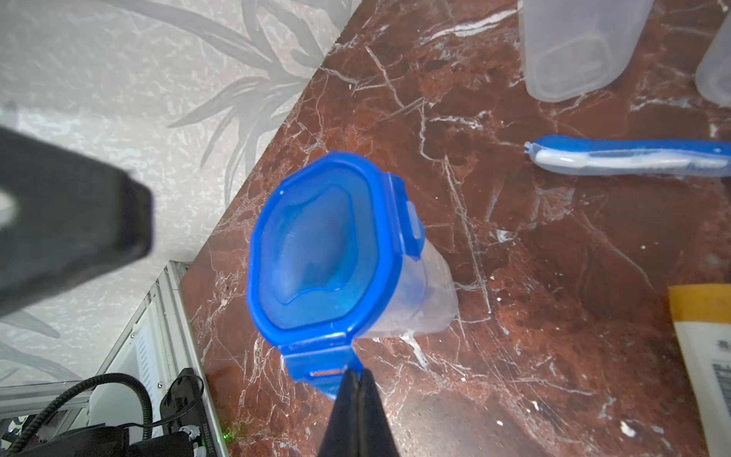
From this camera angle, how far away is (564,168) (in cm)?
20.0

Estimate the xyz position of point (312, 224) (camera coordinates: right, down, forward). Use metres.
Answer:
(-0.025, -0.002, 0.120)

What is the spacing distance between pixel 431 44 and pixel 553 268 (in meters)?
0.27

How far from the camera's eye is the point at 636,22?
0.17 metres

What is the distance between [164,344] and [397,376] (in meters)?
0.41

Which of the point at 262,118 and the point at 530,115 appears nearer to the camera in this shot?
the point at 530,115

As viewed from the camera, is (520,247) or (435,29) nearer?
(520,247)

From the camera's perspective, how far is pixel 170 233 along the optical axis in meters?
0.47

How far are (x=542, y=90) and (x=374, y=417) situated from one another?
10.24 inches

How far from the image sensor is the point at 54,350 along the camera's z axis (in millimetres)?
433

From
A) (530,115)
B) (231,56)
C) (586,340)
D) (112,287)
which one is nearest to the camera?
(586,340)

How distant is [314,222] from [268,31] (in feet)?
1.43

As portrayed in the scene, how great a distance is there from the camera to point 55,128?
12.52 inches

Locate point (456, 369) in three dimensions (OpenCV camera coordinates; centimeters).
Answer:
(6.9, 10.1, 20.1)

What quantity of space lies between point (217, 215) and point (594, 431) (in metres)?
0.57

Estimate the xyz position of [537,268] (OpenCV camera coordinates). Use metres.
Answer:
(0.126, 0.027, 0.196)

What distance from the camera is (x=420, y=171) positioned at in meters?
0.27

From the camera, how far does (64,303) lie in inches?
16.16

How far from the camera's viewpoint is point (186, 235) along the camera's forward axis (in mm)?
484

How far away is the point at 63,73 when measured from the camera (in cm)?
30.2

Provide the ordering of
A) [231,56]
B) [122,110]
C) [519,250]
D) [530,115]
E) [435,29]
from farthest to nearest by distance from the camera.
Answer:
1. [231,56]
2. [122,110]
3. [435,29]
4. [530,115]
5. [519,250]

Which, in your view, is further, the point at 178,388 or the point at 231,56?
the point at 231,56

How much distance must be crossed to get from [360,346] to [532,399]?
134 millimetres
